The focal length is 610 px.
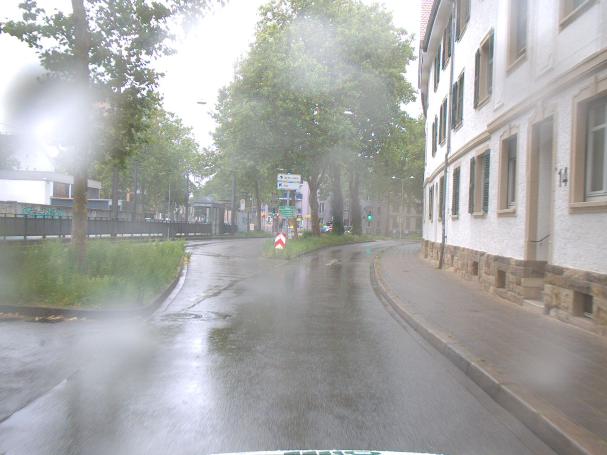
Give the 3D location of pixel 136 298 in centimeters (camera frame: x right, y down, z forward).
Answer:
(-283, 115, 1034)

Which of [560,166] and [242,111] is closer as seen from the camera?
[560,166]

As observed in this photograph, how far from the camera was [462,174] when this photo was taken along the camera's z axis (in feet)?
65.1

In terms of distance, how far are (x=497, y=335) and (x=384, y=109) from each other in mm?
43195

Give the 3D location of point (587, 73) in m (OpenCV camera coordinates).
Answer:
(4.33, -2.24, 9.34)

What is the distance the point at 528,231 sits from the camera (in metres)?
12.1

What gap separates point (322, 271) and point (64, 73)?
2283 cm

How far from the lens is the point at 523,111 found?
12376 mm

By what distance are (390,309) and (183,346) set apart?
208 inches

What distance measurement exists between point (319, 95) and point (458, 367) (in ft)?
120

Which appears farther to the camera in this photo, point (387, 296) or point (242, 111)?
point (242, 111)

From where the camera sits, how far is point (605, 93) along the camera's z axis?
9015 mm

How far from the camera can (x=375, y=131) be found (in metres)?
52.7

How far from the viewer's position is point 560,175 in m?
10.4

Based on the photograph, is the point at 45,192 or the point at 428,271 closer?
the point at 428,271

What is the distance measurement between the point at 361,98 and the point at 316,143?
34.9ft

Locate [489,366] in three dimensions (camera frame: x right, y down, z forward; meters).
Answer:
(1.91, 1.37, 6.33)

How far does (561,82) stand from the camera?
10.3 meters

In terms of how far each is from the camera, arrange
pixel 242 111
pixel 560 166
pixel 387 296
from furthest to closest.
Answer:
pixel 242 111 > pixel 387 296 > pixel 560 166

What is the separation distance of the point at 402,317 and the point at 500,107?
6.19 m

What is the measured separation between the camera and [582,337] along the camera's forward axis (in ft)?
26.7

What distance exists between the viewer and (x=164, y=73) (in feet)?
48.6

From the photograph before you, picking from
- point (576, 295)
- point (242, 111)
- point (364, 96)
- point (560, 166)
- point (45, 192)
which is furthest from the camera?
point (45, 192)
